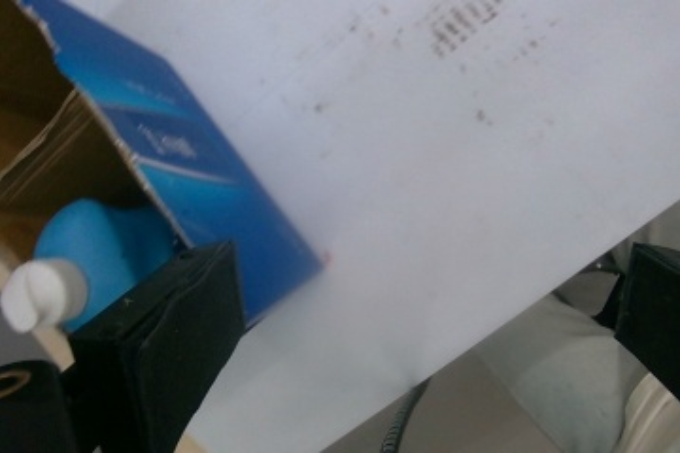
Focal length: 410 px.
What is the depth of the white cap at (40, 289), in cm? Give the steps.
Physical size ≈ 3.2 cm
Endpoints: (27, 262), (57, 323)
Apparent size = √((57 − 27)² + (323 − 262)²) = 68 px
Depth = focal length × physical size / apparent size = 410 × 3.2 / 68 = 19.3 cm
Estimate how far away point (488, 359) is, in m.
0.505
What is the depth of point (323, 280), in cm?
38.1
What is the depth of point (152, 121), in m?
0.263
